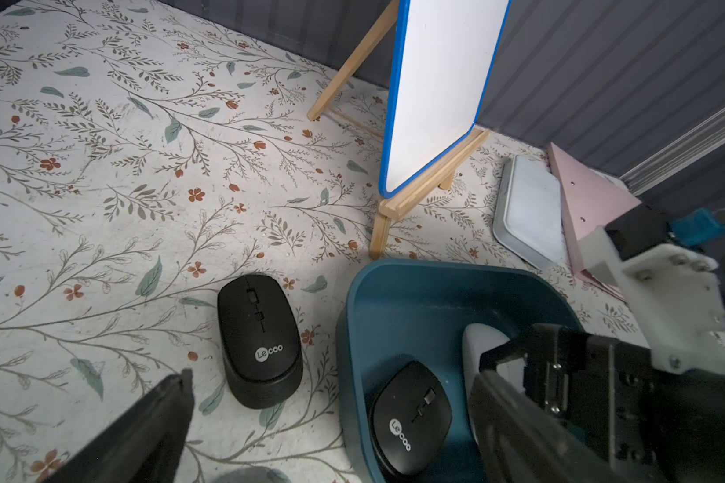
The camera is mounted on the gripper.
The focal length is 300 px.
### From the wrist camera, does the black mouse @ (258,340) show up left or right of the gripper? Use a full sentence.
The lateral correction needed for the black mouse @ (258,340) is to the left.

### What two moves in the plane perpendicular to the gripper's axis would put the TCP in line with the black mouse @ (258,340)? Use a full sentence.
To center the black mouse @ (258,340) on the tool axis, the gripper moves 2.0 inches to the left and 3.4 inches down.

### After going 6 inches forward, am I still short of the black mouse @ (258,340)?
nope

